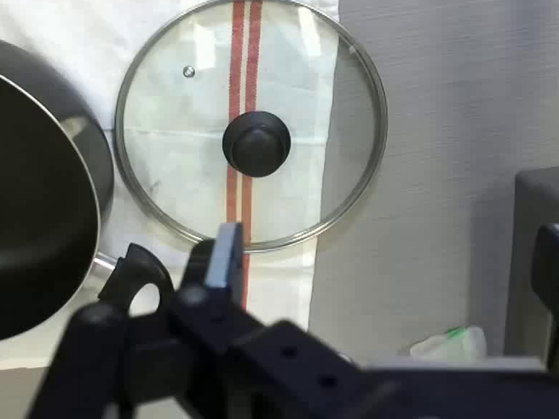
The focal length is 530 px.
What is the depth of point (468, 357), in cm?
58.8
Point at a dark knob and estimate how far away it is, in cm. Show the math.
Location: (254, 140)
Opposite edges: (232, 119), (279, 166)
Size in pixels = √((279 - 232)² + (166 - 119)²) = 66 px
Physical size ≈ 5.7 cm
Distance from the camera = focal length × physical size / size in pixels = 530 × 5.7 / 66 = 45.8 cm
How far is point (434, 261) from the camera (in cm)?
56.0
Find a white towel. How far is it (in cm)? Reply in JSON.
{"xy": [78, 14], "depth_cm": 43.6}
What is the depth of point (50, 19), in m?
0.435
